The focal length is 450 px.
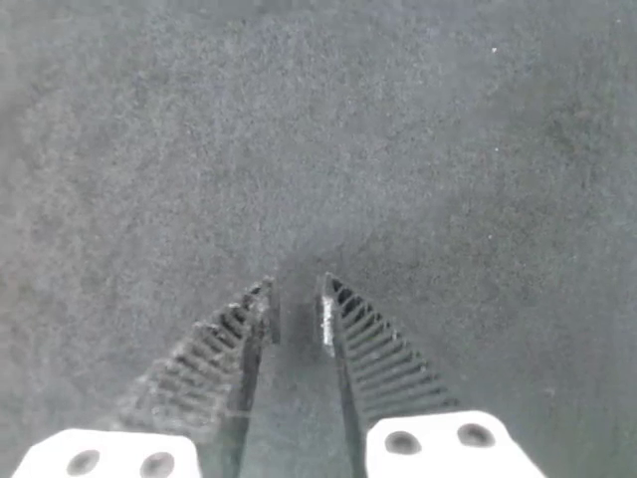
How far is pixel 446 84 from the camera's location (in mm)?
144

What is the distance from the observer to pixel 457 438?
75 mm

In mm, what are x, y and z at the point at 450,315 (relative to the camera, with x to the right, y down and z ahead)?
(45, 26, 147)

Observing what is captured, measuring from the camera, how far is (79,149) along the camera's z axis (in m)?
0.133

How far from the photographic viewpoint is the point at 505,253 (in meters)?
0.148

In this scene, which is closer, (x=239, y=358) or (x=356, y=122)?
(x=239, y=358)

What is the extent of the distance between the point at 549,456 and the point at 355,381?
106mm

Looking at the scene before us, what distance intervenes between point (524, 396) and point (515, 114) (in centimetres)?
9.3

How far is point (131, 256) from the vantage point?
0.135m

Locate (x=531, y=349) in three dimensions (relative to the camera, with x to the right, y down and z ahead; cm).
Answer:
(7.3, 3.8, 15.0)

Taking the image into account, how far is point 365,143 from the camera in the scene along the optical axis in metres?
0.142

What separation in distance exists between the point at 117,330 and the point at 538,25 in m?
0.163

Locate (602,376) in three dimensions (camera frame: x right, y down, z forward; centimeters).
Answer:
(9.9, 4.9, 15.4)

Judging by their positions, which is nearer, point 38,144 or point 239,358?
point 239,358

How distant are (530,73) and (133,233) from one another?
0.442 ft

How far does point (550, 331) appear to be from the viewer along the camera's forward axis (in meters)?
0.151

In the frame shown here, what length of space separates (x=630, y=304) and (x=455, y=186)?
0.074 m

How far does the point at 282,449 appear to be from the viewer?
0.466 ft

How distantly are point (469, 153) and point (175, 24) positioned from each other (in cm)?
9.9

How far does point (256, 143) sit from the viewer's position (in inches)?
5.43
